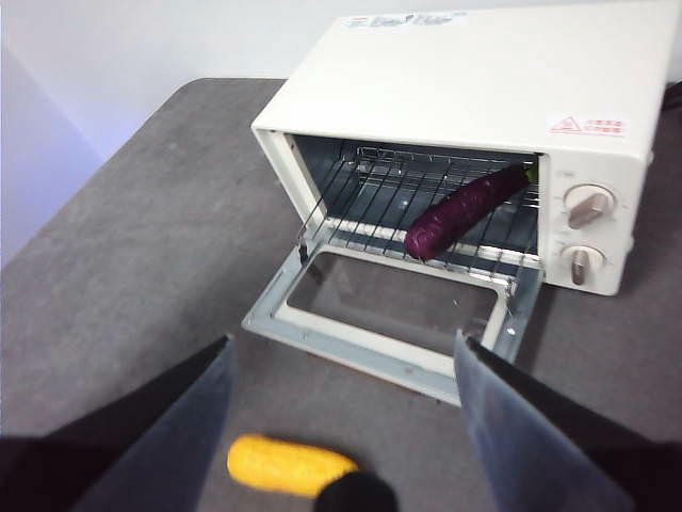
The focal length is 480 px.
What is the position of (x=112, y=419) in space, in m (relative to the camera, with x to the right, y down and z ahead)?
(-0.041, 0.029, 0.084)

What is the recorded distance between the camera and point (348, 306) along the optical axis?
1.855ft

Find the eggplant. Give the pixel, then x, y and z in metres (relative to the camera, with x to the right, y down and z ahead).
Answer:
[466, 208], at (0.110, -0.043, 0.451)

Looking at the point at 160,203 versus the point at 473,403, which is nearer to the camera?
the point at 473,403

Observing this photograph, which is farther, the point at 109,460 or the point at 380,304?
the point at 380,304

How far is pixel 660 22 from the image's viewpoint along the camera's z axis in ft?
1.326

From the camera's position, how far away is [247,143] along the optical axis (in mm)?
835

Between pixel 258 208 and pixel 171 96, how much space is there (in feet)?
1.532

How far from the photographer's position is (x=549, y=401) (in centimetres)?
9.4

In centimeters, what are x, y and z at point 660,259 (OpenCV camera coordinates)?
(31.6, 0.5, 49.2)

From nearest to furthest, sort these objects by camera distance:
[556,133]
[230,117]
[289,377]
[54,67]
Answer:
[556,133] → [289,377] → [230,117] → [54,67]

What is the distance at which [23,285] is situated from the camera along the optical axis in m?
0.758

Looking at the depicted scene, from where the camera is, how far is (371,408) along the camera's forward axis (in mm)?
483

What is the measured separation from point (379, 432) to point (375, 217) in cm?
25.7

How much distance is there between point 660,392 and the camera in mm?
418

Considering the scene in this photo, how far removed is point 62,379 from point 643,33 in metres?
0.735

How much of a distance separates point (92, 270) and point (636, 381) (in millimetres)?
721

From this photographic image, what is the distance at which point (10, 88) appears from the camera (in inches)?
50.56
